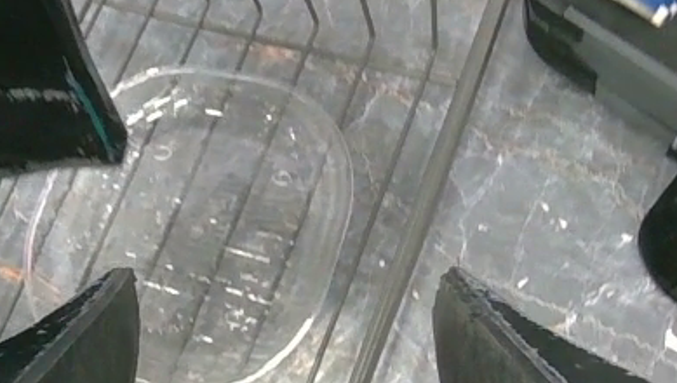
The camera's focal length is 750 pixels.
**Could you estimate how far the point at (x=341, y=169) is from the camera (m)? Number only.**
0.365

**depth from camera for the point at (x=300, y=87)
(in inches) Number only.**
15.1

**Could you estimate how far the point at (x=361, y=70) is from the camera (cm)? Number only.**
38.0

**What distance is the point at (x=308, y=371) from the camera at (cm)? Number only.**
33.5

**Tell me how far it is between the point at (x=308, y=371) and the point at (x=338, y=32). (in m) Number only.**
0.173

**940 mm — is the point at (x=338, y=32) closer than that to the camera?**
Yes.

